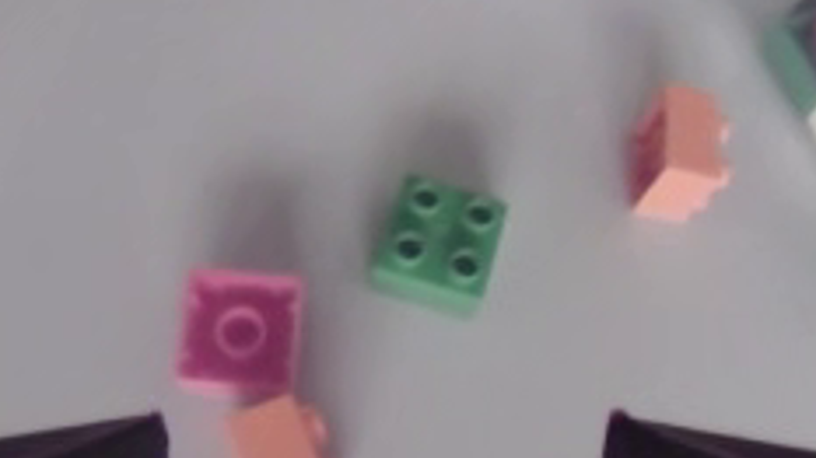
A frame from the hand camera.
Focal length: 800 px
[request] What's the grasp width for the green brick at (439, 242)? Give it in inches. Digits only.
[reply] 1.3
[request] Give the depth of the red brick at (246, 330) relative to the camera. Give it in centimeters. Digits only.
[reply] 21.3
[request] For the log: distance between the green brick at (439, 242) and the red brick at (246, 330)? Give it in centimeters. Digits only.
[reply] 5.9
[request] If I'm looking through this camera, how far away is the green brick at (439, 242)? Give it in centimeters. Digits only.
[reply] 22.5
